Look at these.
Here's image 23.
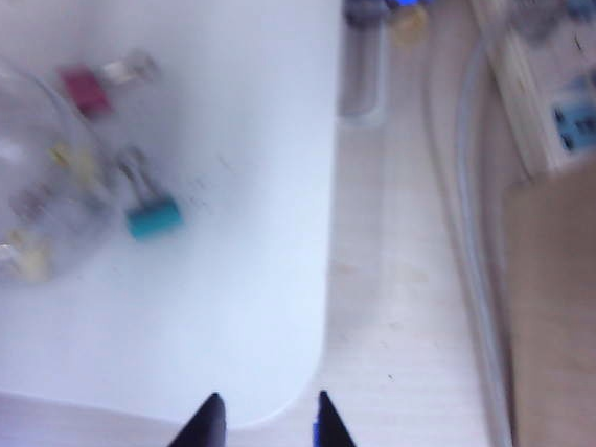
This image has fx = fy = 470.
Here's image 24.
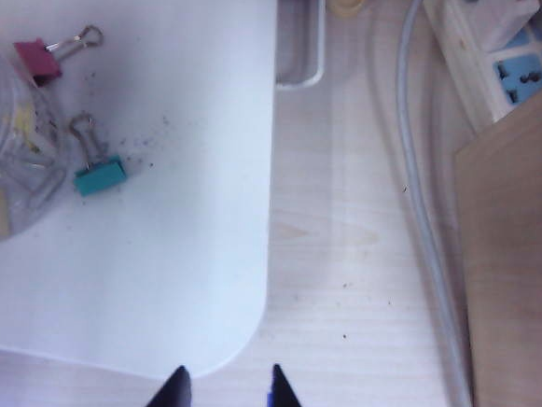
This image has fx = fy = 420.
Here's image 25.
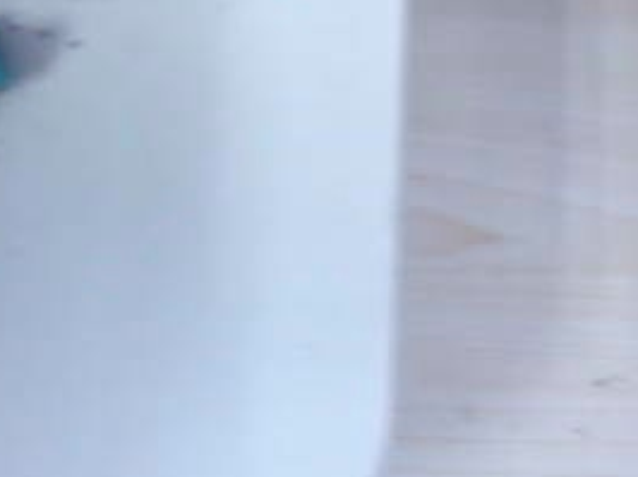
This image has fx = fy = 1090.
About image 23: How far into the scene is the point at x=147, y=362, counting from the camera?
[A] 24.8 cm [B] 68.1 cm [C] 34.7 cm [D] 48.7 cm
[A]
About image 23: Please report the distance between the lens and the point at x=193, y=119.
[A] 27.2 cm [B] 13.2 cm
[A]
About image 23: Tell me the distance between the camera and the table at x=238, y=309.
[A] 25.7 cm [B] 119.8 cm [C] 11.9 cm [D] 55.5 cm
[A]
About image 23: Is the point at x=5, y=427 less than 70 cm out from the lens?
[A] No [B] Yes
[B]
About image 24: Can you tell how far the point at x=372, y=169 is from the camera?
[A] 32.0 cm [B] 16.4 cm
[A]
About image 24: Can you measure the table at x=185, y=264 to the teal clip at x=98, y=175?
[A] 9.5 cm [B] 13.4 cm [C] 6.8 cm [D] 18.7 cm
[C]
